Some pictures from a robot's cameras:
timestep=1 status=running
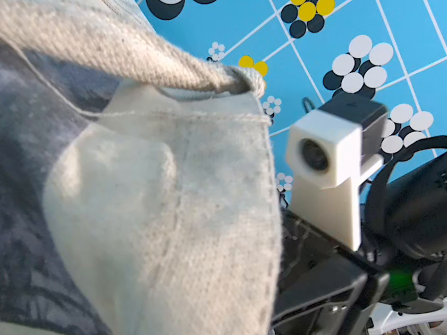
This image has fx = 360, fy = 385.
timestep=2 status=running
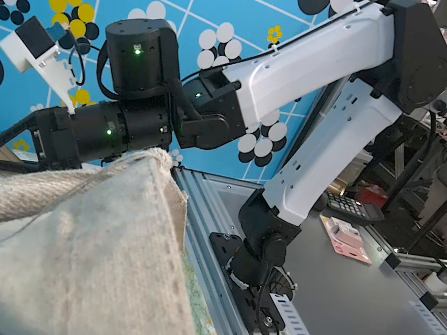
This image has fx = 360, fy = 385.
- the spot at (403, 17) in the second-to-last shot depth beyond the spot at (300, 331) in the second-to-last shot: 416 mm.
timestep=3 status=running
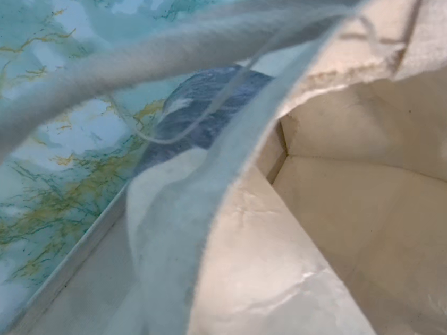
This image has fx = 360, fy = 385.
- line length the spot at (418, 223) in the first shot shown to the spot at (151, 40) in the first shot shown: 226 mm.
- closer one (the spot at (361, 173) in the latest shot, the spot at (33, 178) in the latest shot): The spot at (33, 178) in the latest shot.
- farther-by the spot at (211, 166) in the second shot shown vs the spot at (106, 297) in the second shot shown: 769 mm.
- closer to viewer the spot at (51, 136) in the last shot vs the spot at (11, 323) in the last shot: The spot at (11, 323) in the last shot.
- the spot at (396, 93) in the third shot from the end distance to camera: 696 mm.
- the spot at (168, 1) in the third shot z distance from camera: 343 mm.
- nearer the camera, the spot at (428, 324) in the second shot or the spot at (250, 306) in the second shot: The spot at (250, 306) in the second shot.
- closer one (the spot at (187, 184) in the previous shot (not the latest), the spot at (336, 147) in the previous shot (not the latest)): The spot at (336, 147) in the previous shot (not the latest).
